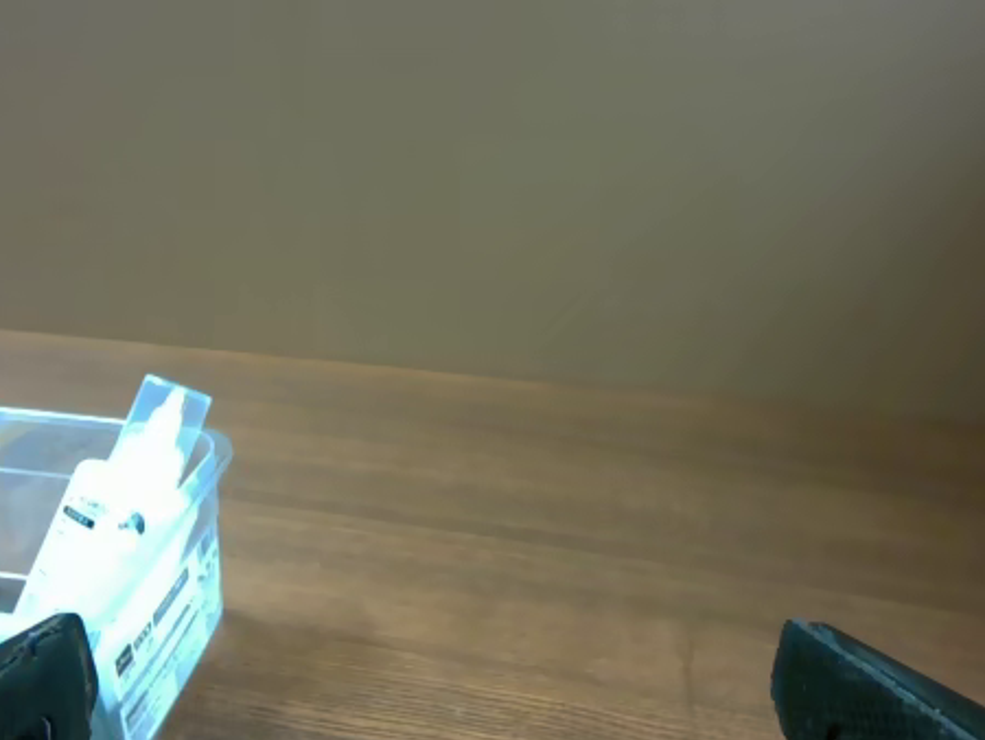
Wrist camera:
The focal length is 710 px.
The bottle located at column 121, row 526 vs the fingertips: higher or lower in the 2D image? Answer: The bottle located at column 121, row 526 is higher in the 2D image.
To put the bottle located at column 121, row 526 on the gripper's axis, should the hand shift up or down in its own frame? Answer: Go down.
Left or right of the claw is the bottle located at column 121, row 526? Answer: Looks like left.
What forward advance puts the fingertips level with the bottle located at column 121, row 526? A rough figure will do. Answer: Roughly 0.17 m ahead of the tips.
